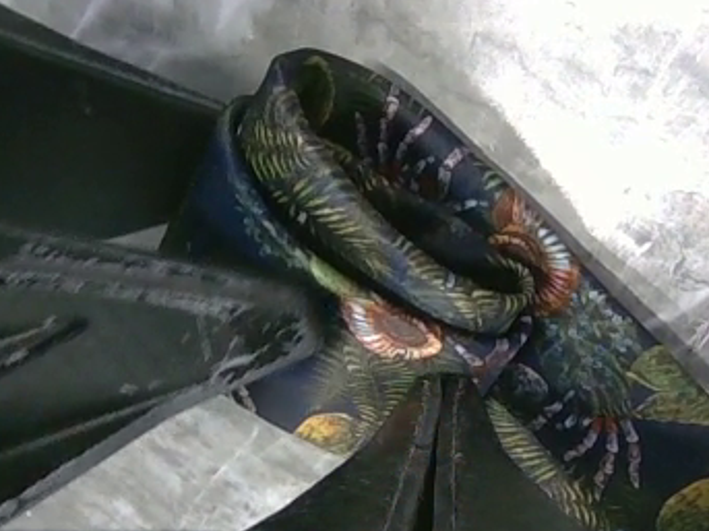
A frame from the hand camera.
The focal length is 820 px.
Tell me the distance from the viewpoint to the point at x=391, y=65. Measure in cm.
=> 15.5 cm
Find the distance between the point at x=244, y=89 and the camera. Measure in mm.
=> 175 mm
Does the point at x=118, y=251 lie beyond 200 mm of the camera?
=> nope
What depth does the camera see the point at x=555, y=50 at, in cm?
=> 13.7 cm
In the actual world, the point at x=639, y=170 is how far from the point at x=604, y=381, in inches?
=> 1.5 in
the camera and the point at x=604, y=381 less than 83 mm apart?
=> nope
